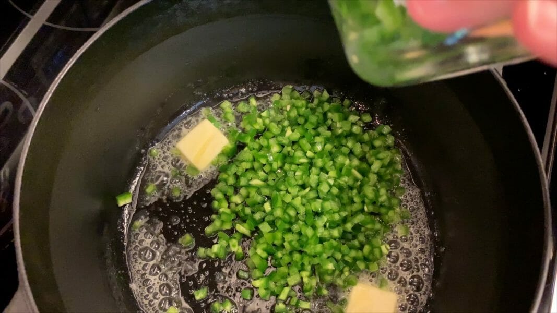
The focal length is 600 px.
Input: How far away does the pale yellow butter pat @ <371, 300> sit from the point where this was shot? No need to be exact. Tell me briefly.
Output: Close to 39 centimeters.
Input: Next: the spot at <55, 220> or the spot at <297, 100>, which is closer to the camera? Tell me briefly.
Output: Should be the spot at <55, 220>.
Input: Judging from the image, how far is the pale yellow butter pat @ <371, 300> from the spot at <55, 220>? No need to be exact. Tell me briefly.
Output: Somewhere around 20 centimeters.
